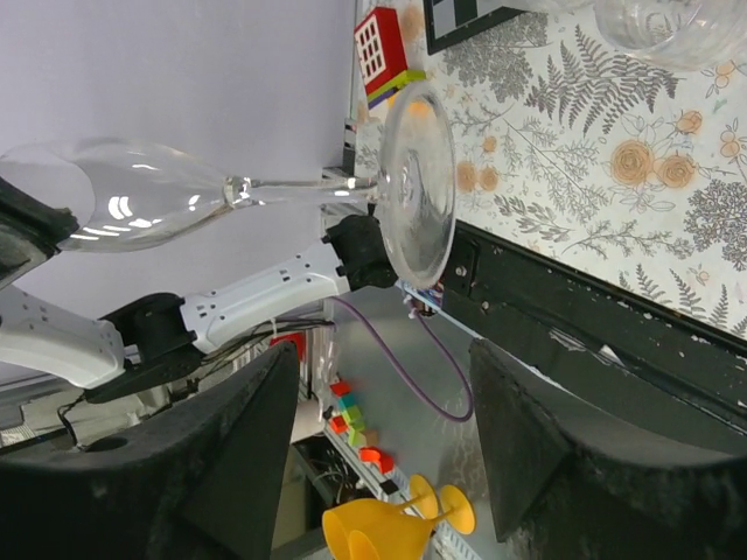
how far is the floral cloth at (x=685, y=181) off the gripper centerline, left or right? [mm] right 249
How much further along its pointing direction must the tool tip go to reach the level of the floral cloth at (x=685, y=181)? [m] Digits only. 0.252
